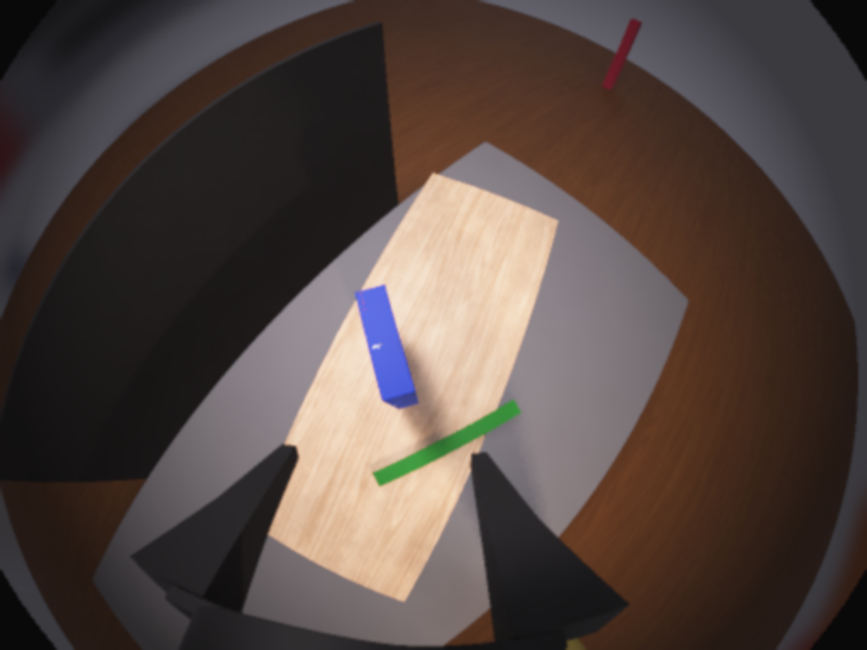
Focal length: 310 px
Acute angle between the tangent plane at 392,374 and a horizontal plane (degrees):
0
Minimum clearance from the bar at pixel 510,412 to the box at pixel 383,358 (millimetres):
56
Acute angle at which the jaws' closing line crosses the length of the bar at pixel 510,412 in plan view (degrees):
28
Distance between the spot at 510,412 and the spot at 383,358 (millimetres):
220
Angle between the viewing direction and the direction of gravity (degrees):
18
